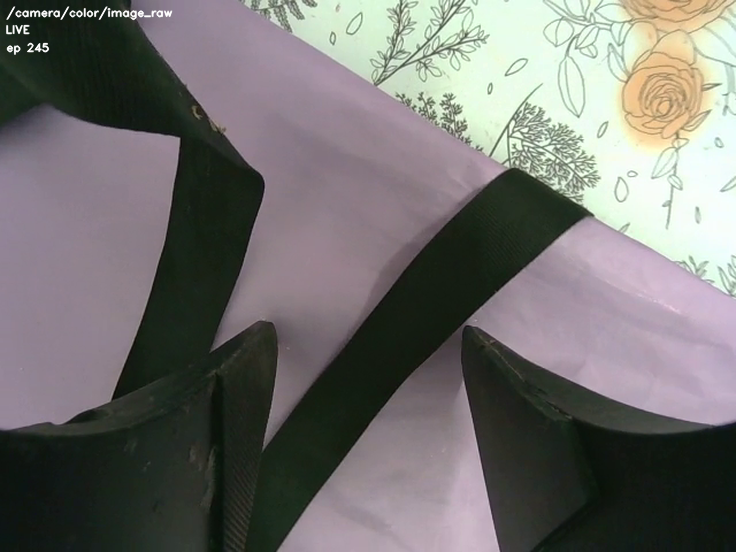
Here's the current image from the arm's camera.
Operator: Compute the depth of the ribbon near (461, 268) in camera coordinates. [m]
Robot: 0.152 m
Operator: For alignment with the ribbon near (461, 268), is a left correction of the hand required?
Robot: no
